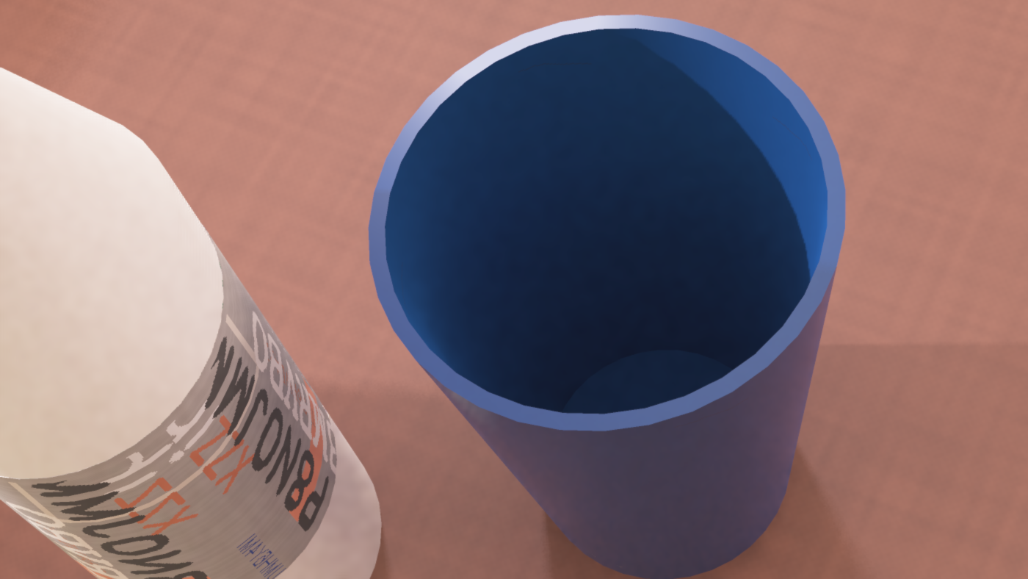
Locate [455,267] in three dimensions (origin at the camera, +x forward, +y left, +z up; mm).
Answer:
(330, 11, 4)

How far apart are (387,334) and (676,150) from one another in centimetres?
11.2

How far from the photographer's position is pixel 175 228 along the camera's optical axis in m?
0.274

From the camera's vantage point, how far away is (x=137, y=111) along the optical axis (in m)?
0.464

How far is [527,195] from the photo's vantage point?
0.340 metres

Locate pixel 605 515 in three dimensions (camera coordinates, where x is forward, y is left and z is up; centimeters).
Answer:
(32.5, -1.8, -4.4)

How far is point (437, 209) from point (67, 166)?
83mm

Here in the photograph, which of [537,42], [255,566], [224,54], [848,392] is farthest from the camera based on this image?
[224,54]

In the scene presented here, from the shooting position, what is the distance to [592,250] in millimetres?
363

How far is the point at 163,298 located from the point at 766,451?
118 millimetres

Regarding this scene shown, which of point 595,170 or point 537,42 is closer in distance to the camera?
point 537,42

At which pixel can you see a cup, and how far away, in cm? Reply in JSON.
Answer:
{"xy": [620, 276], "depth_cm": 37.3}

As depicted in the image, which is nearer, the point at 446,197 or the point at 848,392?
the point at 446,197

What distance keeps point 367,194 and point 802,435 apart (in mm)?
131

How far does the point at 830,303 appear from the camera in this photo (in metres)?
0.400

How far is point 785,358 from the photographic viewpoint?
10.91 inches

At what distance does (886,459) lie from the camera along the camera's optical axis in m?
0.380

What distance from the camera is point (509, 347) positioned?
1.185 feet
